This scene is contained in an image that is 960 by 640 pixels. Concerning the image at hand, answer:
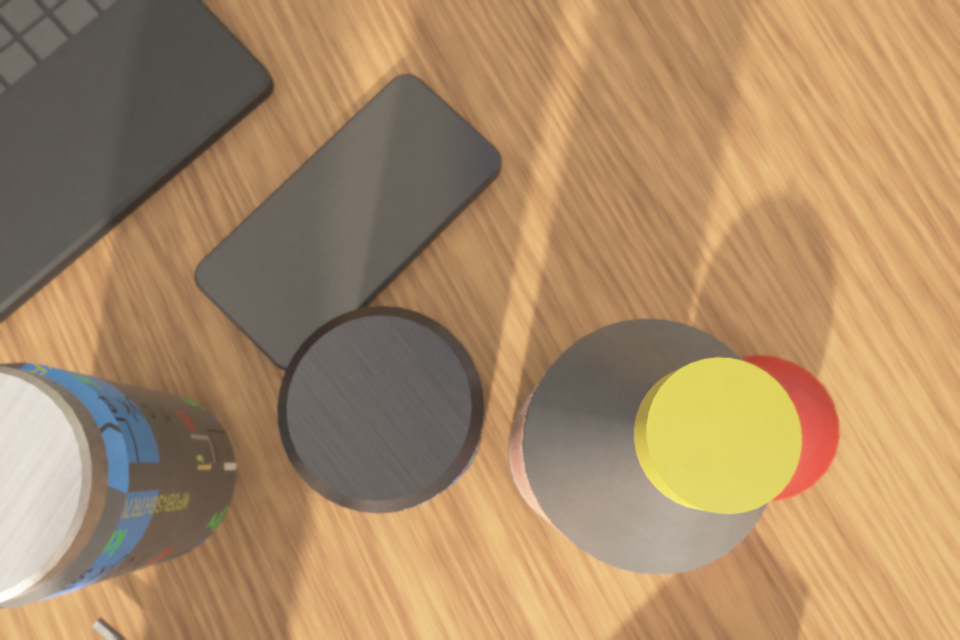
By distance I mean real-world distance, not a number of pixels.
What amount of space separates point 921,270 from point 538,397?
10.19 inches

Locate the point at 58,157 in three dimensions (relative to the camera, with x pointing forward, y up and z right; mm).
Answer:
(385, 77, -200)

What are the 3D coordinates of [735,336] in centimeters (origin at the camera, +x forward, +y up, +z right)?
(38.2, -0.8, 12.0)

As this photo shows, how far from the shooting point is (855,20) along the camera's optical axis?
1.345 ft

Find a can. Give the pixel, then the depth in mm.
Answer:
(381,409), 255 mm

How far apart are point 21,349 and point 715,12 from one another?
37.6 centimetres

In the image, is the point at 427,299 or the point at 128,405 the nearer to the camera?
the point at 128,405

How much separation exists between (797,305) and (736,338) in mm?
34

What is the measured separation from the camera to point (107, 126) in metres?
0.388

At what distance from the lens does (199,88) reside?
0.391m

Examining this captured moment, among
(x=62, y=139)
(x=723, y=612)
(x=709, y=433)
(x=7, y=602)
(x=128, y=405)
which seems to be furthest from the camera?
(x=62, y=139)

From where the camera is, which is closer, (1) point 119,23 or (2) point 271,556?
(2) point 271,556

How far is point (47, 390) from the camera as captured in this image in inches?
9.42

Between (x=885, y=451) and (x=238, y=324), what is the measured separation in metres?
0.303

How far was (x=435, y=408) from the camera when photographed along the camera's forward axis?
25.5 centimetres

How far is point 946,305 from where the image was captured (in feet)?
1.262

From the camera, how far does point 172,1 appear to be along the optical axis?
39.9 centimetres

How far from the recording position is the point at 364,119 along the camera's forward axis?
0.392 meters
